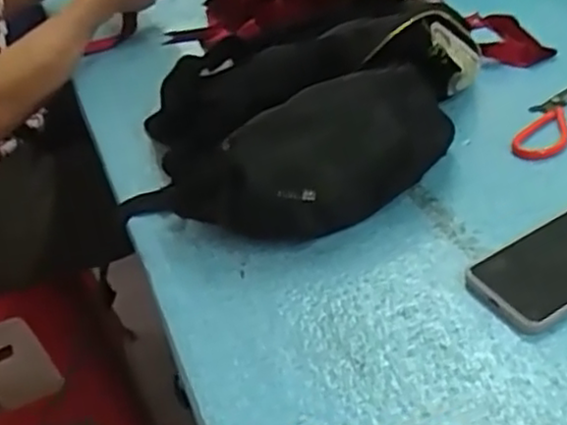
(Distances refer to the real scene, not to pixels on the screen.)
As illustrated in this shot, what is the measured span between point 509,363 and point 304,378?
14.2 centimetres

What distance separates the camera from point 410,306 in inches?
20.89

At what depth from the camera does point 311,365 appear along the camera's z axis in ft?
1.638

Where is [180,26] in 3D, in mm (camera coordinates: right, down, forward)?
(-141, -256, 980)

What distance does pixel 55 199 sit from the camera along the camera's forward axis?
963 mm

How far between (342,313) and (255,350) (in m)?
0.072

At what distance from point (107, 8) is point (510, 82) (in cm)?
50.9

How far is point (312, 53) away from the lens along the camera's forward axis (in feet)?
2.224

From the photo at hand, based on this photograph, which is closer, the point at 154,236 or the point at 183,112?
the point at 154,236

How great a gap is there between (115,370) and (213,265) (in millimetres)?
518

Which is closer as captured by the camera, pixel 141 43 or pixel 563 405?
pixel 563 405

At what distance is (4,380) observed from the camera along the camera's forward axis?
155.1 cm

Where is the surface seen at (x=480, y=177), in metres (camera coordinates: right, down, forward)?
(0.183, -0.033, 0.640)

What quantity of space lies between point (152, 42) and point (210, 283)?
0.496 m

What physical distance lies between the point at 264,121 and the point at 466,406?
0.287m

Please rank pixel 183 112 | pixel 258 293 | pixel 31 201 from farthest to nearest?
1. pixel 31 201
2. pixel 183 112
3. pixel 258 293

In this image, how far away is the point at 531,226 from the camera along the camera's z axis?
0.568 metres

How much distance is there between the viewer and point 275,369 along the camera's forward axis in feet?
1.646

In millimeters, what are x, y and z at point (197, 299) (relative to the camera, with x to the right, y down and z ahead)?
(-67, 68, 563)

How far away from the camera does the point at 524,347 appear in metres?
0.483

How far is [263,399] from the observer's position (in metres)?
0.484

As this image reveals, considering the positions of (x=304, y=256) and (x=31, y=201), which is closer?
(x=304, y=256)

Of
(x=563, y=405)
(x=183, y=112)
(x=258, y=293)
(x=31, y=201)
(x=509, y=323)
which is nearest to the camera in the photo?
(x=563, y=405)
